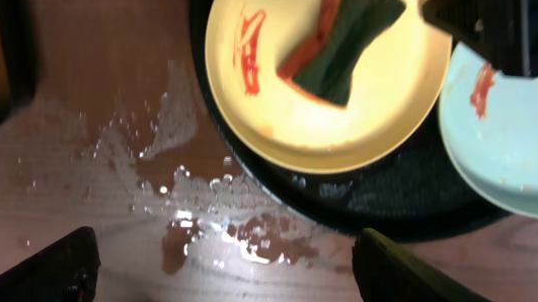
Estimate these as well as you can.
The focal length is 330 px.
The side offset from the fingertips to the round tray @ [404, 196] works out to 6.2 inches to the right.
The side offset from the fingertips to the yellow plate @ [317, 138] works out to 3.0 inches to the right.
Depth-wise, along the approach, the yellow plate lies in front of the fingers by 6.7 inches.
